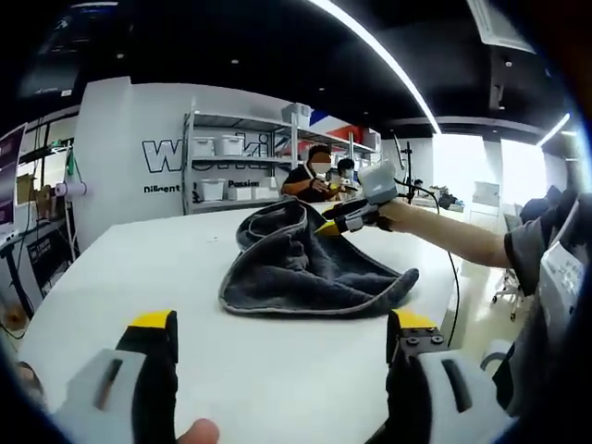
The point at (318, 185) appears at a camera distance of 5 feet.
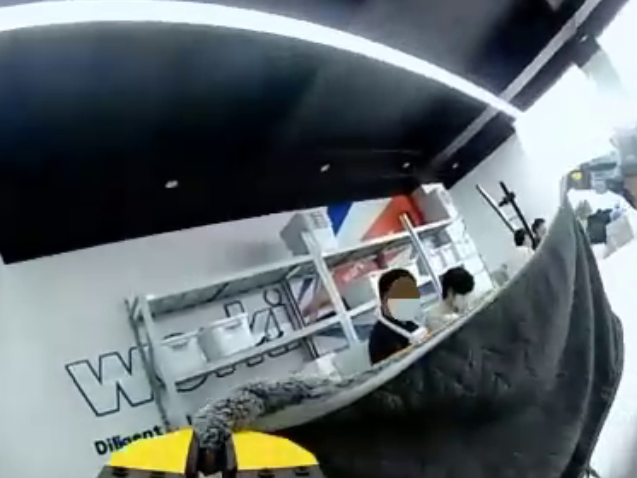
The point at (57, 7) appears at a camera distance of 3 feet.
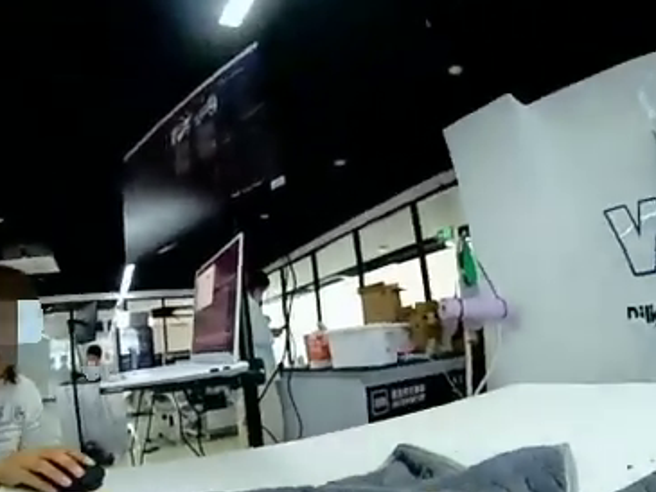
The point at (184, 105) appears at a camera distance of 3 feet.
